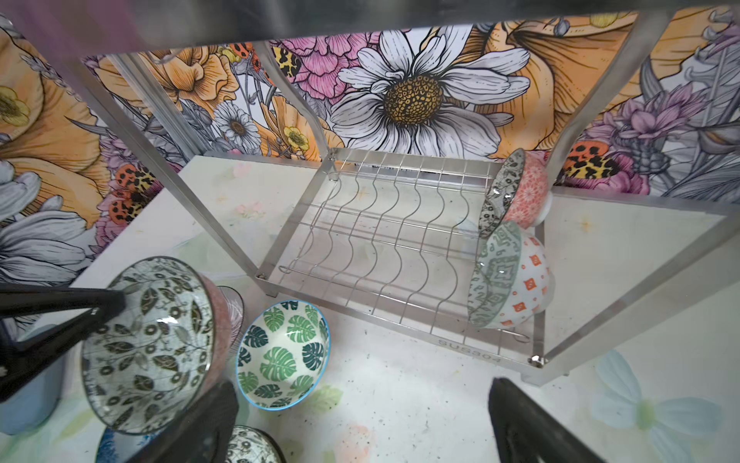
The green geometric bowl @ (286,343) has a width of 11.4 centimeters.
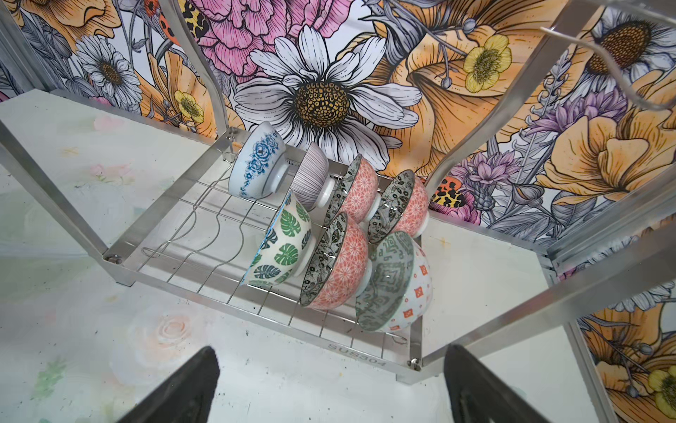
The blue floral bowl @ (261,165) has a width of 6.6 centimeters.
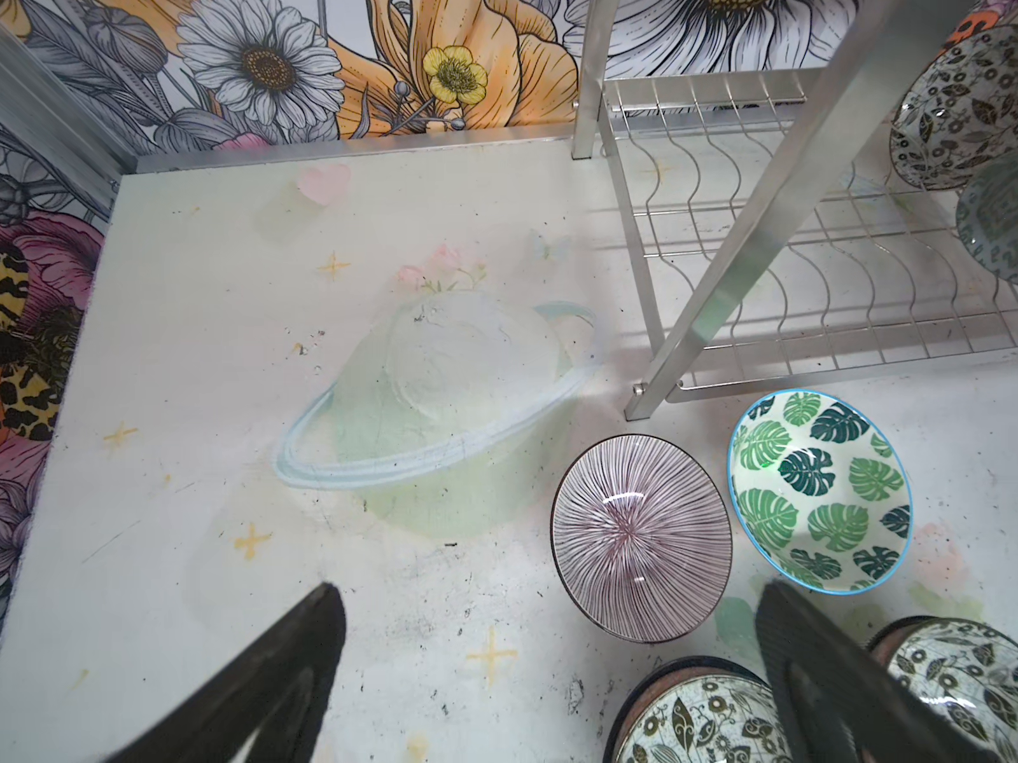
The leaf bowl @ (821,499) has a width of 11.1 centimeters.
